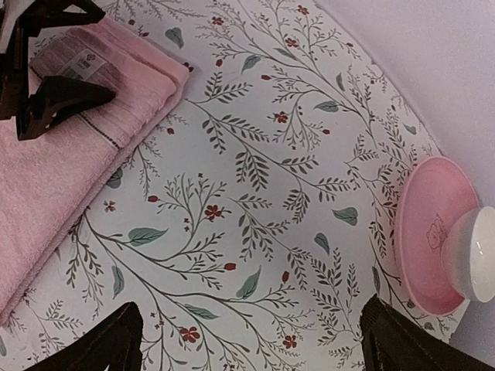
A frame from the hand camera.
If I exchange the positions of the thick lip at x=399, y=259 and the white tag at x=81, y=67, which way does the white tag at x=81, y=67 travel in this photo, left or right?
right

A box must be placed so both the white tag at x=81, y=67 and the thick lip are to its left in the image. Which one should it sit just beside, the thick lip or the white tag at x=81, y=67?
the thick lip

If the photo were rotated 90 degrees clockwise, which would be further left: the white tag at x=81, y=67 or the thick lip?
the thick lip

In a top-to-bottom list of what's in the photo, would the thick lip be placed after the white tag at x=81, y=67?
yes

